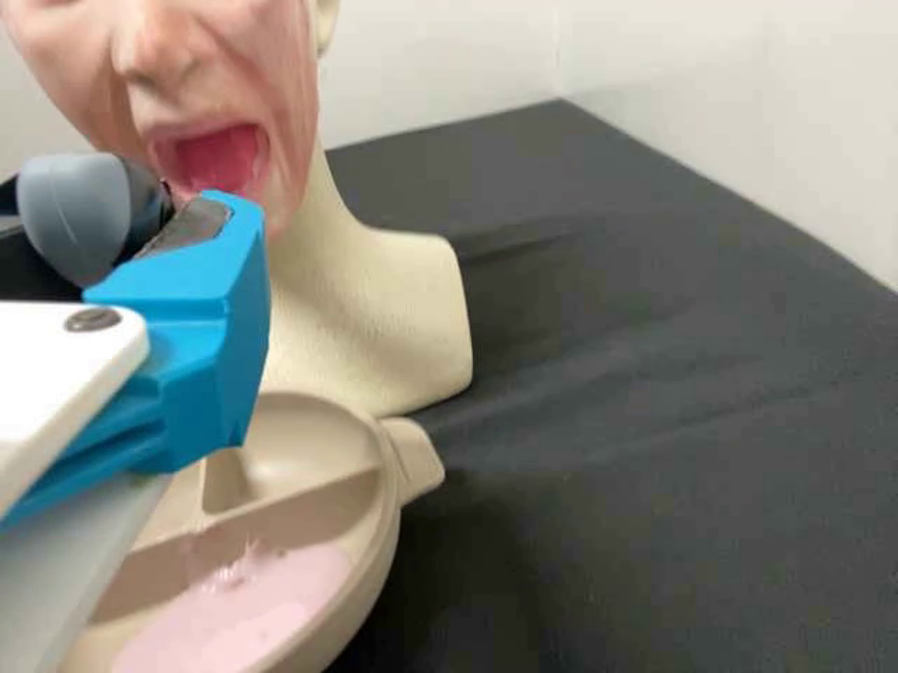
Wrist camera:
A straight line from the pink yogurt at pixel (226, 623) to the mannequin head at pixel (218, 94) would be 21.6 cm long.
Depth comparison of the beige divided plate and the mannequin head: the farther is the beige divided plate.
